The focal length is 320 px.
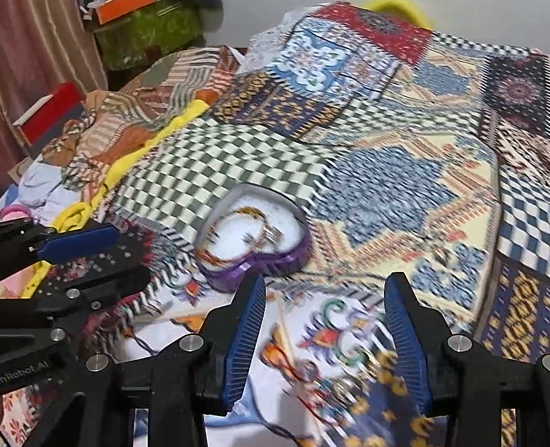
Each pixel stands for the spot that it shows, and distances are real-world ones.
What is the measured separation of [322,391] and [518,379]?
13.8 centimetres

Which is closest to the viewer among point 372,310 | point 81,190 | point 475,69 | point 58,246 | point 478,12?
point 58,246

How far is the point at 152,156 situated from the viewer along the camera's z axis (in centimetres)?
45.7

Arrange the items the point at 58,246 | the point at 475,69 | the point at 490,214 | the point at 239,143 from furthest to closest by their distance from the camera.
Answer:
the point at 475,69 → the point at 239,143 → the point at 490,214 → the point at 58,246

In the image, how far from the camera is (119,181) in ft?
1.432

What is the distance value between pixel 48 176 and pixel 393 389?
86.7cm

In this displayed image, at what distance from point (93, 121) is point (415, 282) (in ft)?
3.221

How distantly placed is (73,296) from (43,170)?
0.798m

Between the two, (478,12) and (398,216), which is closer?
(398,216)

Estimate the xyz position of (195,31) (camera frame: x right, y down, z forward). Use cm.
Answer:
(-46.4, -101.8, 151.0)

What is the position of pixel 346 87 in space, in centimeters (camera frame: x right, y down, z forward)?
(11.3, -22.3, 48.9)

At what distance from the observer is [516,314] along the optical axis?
187 millimetres

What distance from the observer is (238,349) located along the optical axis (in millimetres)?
84

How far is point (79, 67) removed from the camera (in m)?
1.401

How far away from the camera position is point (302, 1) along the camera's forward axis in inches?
48.33

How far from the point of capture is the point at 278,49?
1.771 feet

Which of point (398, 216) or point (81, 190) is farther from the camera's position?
point (81, 190)

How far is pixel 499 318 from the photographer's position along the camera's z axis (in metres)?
0.186

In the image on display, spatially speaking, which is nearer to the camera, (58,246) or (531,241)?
(58,246)

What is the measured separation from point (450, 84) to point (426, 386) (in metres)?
0.626

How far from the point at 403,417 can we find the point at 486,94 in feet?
1.957

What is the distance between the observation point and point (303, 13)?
588mm

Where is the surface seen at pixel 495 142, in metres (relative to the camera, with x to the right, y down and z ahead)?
(0.272, -0.098, 0.328)
